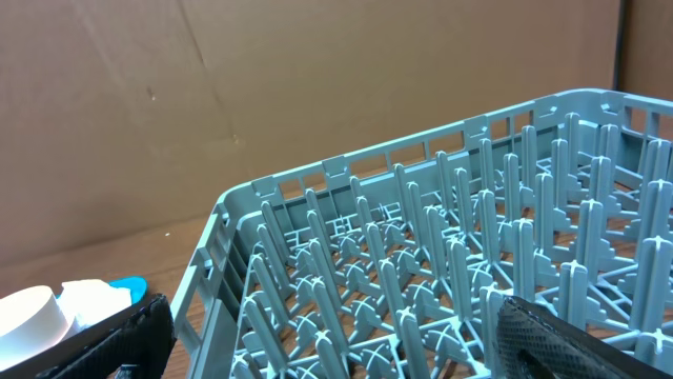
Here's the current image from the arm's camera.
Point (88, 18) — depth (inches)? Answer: Approximately 19.4 inches.
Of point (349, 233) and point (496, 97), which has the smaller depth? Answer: The nearer one is point (349, 233).
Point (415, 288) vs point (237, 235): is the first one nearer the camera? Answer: Yes.
